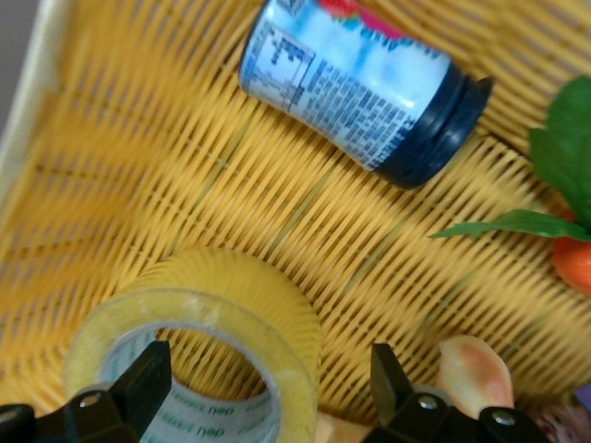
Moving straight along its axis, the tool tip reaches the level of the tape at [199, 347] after 3.7 centimeters.
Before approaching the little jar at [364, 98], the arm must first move 3.2 centimeters to the right and 10.5 centimeters up.
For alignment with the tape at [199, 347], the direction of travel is left.
